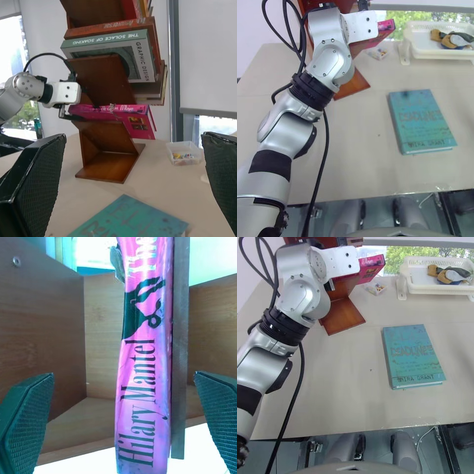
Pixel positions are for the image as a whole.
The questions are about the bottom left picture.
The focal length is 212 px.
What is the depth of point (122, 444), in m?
0.10
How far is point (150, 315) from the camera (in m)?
0.09
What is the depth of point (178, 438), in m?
0.11
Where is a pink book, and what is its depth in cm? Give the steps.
Position in the image: (144, 392)
Edges: (119, 358), (171, 358)
Size in the image = 171 - 119 = 52 px
Real size ~ 2.4 cm
Distance from the camera = focal length * real size / size in the image = 212 * 2.4 / 52 = 9.8 cm
